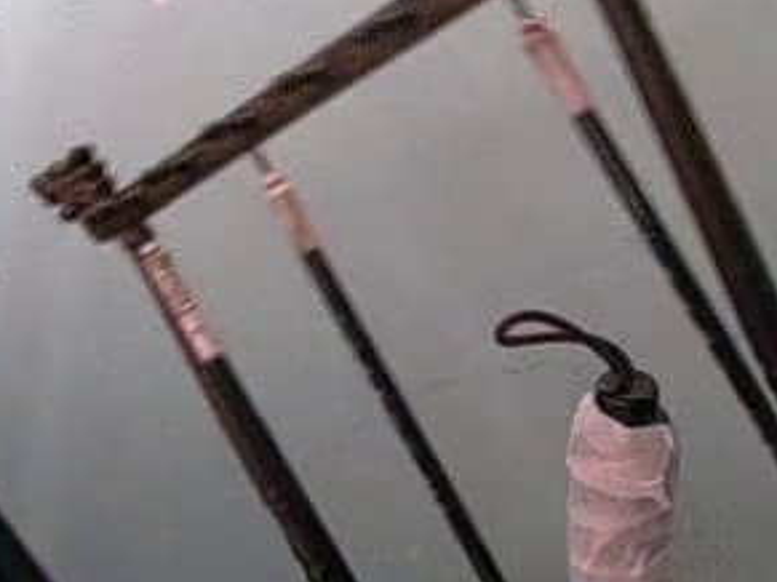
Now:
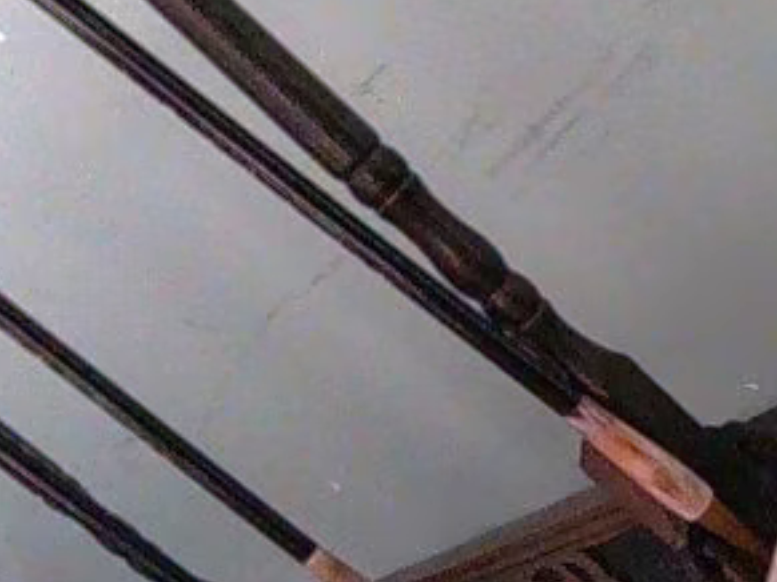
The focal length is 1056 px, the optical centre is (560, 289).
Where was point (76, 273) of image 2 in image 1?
[276, 291]
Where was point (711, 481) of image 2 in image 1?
out of view
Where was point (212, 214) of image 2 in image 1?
[437, 289]
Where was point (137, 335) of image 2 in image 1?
[303, 361]
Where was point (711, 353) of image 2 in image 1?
out of view
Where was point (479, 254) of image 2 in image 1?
out of view
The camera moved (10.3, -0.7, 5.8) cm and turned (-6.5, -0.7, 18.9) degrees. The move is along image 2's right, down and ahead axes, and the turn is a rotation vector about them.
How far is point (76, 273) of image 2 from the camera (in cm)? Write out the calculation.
Same point in image 1: (276, 291)
Lens distortion: small
Corrected for the turn = (276, 291) rotated by (6.5, 0.7, -18.9) degrees = (286, 263)
Shift in x = 286 - 76 = 210 px
Pixels from centre = 286 - 560 = -274 px
Depth = (focal length · move right - pixels from centre · move ahead) / shift = (1056 · 10.3 - (-274) · 5.8) / 210 = (10876.8 - (-1589.2)) / 210 = 12466 / 210 = 59.4 cm
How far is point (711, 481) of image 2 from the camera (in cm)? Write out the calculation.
Same point in image 1: out of view, so can't triangulate
Depth ≈ 24.3 cm
